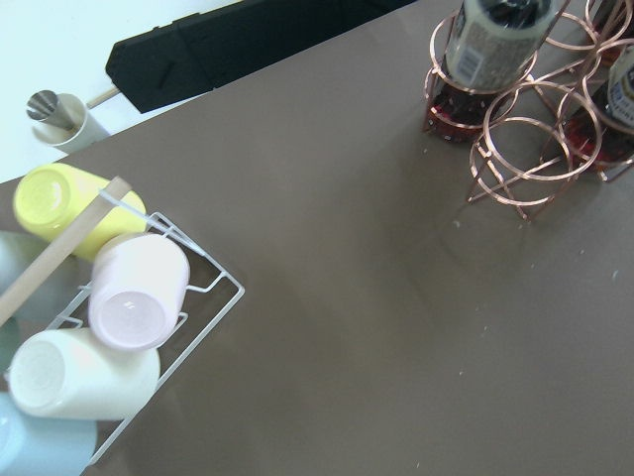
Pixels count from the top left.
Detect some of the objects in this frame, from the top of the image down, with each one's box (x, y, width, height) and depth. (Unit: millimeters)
glass bottle: [426, 0, 132, 142], 331 mm
copper wire bottle rack: [424, 0, 210, 221], 464 mm
glass bottle: [564, 48, 70, 123], 362 mm
yellow cup: [13, 163, 133, 98], 343 mm
light blue cup: [0, 231, 89, 92], 363 mm
white cup: [88, 233, 101, 118], 313 mm
white cup: [9, 328, 150, 92], 302 mm
light blue cup: [0, 393, 97, 83], 310 mm

